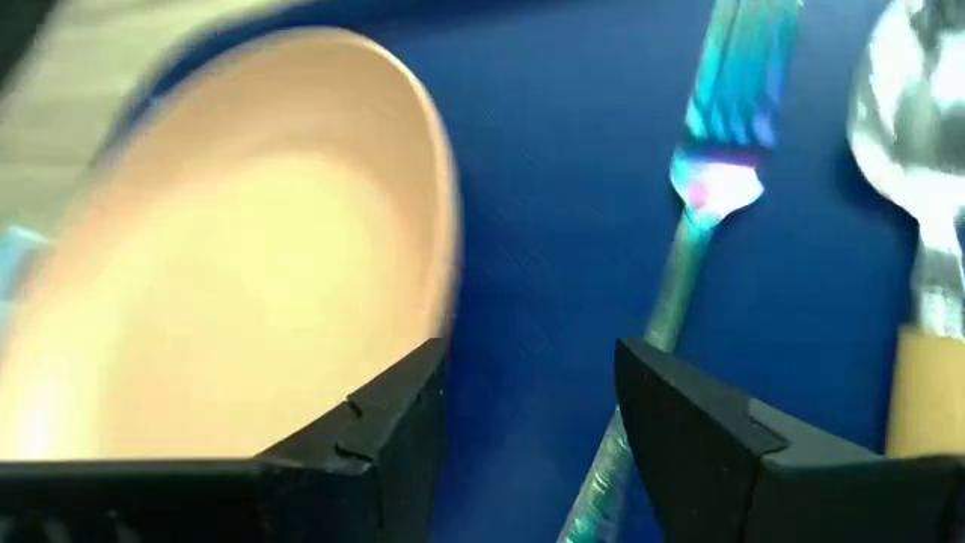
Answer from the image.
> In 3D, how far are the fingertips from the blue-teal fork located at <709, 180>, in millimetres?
About 96 mm straight-line.
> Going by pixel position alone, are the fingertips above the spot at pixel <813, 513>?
Yes.
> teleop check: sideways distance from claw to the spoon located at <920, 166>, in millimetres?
About 108 mm to the right.
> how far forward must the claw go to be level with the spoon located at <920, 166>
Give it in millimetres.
Roughly 41 mm ahead of the tips.
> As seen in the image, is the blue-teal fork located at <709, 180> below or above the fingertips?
The blue-teal fork located at <709, 180> appears above the fingertips in the image.
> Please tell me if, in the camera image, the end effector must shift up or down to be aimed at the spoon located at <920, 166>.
It has to go up to point at the spoon located at <920, 166>.
